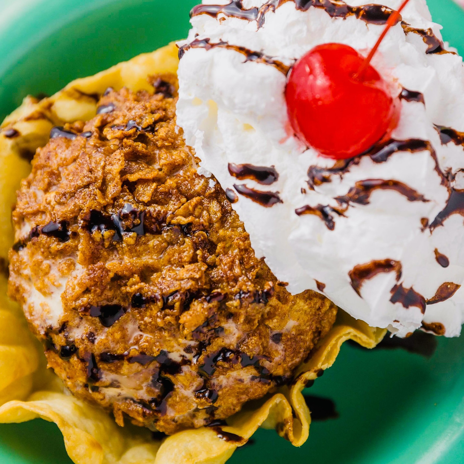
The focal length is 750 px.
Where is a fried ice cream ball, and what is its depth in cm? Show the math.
Location: (150, 273)
Opposite edges: (59, 128), (237, 409)
Span in pixels = sqrt((237 - 59)^2 + (409 - 128)^2) = 333 px
Physical span ≈ 7.0 cm
Distance = focal length * physical span / span in pixels = 750 * 7.0 / 333 = 15.8 cm
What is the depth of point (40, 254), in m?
0.16
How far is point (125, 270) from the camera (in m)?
0.15
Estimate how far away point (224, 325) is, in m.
0.15
